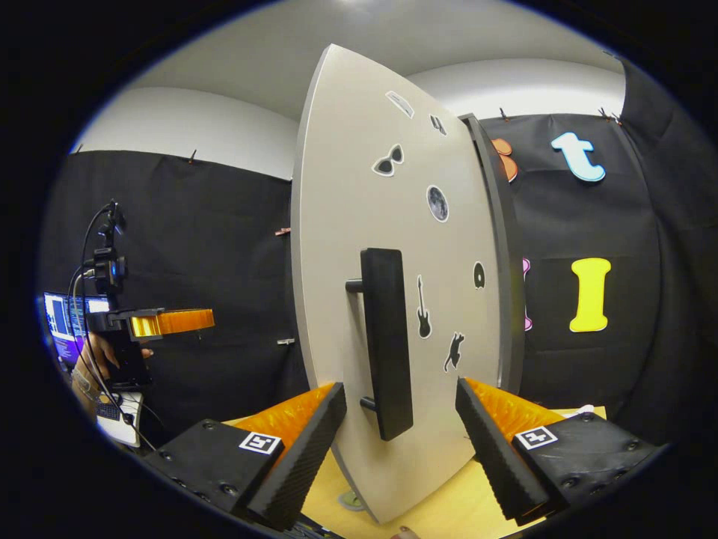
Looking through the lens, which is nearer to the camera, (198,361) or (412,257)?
(412,257)

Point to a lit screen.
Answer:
(66, 323)

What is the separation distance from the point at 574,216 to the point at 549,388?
72.4 centimetres

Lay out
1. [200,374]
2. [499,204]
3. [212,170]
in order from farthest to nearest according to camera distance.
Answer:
[212,170] → [200,374] → [499,204]

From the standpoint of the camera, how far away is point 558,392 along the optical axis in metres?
0.551

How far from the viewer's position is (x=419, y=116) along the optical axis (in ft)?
0.815

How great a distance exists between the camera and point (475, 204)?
0.309 m

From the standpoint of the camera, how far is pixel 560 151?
1.799ft

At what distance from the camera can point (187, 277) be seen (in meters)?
1.106

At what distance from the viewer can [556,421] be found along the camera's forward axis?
0.057 metres

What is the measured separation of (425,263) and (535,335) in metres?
0.740

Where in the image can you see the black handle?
[387,340]

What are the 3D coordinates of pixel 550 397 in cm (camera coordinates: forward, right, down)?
(56.7, 70.8, 56.3)

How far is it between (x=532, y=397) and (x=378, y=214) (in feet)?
3.232

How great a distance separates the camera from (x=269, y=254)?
1313mm

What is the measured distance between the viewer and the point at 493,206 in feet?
1.141

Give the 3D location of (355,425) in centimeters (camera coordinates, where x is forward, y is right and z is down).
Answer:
(13.8, -0.7, 12.6)

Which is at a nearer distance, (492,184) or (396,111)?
(396,111)

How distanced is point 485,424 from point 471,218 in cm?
28.6
